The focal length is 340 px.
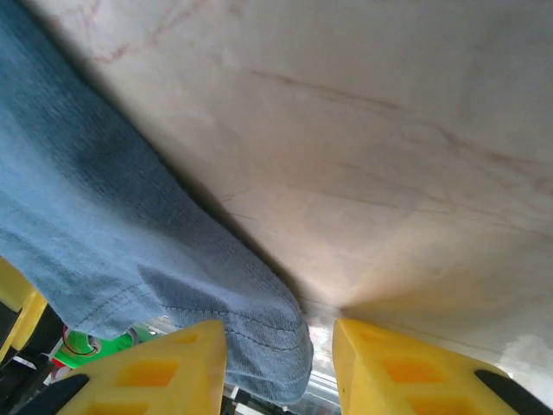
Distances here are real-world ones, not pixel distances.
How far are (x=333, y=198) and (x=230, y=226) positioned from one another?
0.102ft

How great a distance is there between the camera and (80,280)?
14.2cm

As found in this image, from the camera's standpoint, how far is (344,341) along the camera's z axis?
0.079m

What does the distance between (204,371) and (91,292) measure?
9.9 centimetres

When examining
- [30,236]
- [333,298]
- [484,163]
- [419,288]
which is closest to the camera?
[484,163]

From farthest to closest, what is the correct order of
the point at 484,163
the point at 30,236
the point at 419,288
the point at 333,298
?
the point at 30,236, the point at 333,298, the point at 419,288, the point at 484,163

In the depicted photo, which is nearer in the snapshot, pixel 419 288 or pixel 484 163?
pixel 484 163

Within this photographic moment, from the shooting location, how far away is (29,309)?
200 millimetres

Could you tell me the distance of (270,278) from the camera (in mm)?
81

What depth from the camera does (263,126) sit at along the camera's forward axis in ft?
0.149

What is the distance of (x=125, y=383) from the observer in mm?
66

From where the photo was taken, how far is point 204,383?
0.070 m

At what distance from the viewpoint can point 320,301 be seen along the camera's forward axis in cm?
9.2

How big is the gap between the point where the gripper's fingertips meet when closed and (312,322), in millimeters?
22

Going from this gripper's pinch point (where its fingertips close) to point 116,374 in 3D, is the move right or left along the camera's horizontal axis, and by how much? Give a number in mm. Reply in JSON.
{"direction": "left", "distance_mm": 31}

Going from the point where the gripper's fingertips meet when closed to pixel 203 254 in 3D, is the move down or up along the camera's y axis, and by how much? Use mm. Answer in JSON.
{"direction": "up", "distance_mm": 24}

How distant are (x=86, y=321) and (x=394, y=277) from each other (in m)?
0.141

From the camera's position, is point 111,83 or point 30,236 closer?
point 111,83

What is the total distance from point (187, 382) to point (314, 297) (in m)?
0.042

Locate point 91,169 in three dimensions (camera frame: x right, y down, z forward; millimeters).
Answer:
(-35, -7, 65)

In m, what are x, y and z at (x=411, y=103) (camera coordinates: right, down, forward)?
(0.014, -0.011, 0.034)

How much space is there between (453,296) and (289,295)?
0.122 feet

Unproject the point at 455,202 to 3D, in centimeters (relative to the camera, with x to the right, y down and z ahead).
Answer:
(2.3, -0.1, 4.3)

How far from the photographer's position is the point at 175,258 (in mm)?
84

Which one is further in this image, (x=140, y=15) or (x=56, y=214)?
(x=56, y=214)

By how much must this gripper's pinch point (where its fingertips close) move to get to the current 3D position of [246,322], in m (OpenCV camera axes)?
(-0.009, -0.003, 0.003)

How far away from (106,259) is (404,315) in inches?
4.05
